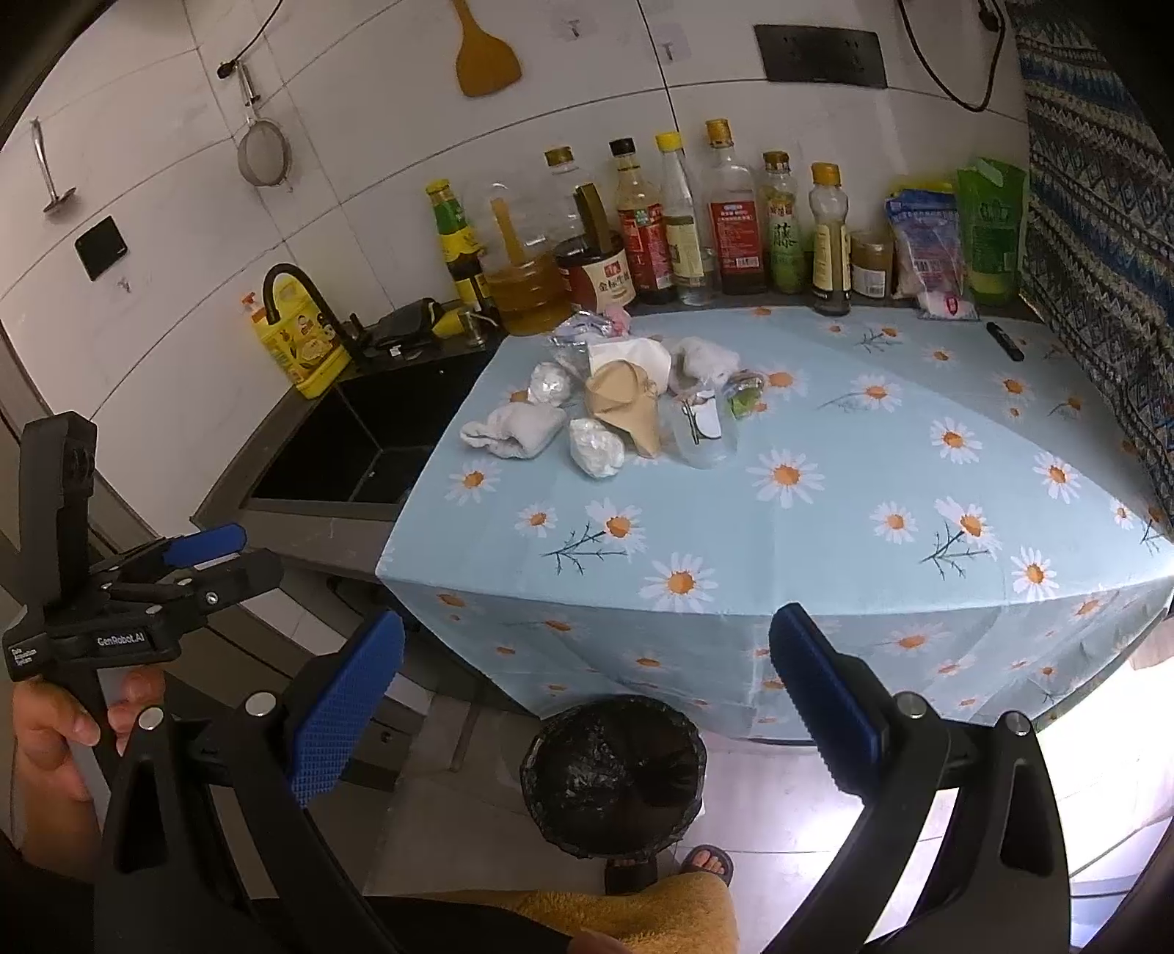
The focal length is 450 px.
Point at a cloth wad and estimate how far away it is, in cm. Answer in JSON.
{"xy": [621, 392], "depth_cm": 38.2}
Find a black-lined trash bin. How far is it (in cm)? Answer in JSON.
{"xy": [613, 773], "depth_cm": 62.7}
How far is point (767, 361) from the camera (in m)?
0.462
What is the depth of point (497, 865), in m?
0.833
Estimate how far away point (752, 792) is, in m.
0.830
